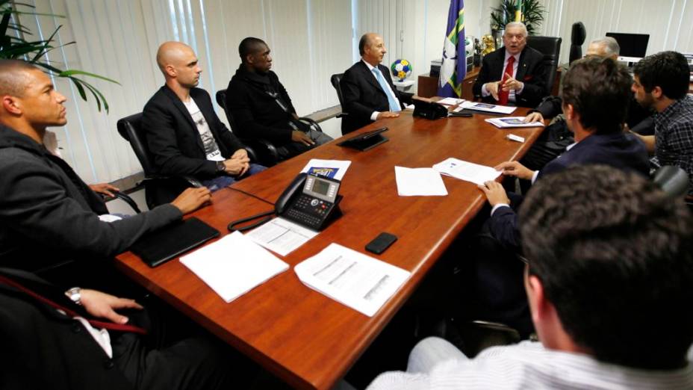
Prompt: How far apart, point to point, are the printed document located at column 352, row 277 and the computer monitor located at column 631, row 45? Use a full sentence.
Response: The estimated distance from the computer monitor located at column 631, row 45 to the printed document located at column 352, row 277 is 483 cm.

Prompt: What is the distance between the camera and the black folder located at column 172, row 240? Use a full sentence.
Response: The distance between the lens and the black folder located at column 172, row 240 is 147 cm.

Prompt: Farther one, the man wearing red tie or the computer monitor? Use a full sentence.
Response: Between the computer monitor and the man wearing red tie, the one that lies farther from the camera is the computer monitor.

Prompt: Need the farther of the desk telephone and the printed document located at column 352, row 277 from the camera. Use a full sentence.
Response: Comparing how far the desk telephone and the printed document located at column 352, row 277 are from the camera, the farther is the desk telephone.

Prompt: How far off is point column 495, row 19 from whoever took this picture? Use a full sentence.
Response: In this image, the depth of point column 495, row 19 is roughly 592 cm.

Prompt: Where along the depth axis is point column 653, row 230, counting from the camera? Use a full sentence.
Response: Seen from the camera, point column 653, row 230 lies at a depth of 69 cm.

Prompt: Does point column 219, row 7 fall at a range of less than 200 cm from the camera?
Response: no

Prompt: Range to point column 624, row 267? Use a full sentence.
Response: The z-distance from the camera to point column 624, row 267 is 68 cm.

